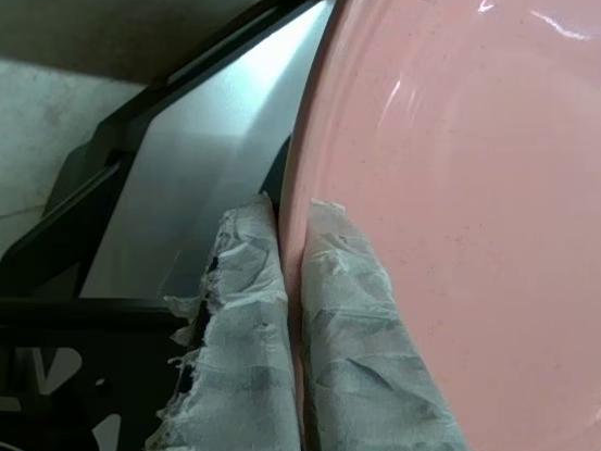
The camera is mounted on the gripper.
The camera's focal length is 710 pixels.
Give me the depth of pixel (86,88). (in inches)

Around 25 in.

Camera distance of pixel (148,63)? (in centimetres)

Around 66 cm.

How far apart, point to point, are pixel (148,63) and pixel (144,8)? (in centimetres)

roughly 5 cm

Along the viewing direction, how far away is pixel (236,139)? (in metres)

It's roughly 0.46 m from the lens.

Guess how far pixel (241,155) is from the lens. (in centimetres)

Close to 47 cm.

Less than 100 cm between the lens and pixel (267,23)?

Yes.

